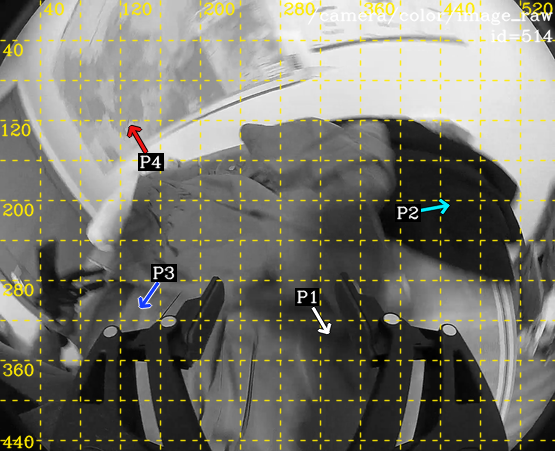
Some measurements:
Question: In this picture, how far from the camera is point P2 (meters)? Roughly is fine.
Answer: Roughly 0.16 meters.

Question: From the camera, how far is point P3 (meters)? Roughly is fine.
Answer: The depth is 0.24 meters.

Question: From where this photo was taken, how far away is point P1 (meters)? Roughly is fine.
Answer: Its depth is about 0.16 meters.

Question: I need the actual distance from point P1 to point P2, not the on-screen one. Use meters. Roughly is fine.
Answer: Looks like 0.16 meters.

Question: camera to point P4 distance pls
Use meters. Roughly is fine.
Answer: I'd estimate 0.48 meters.

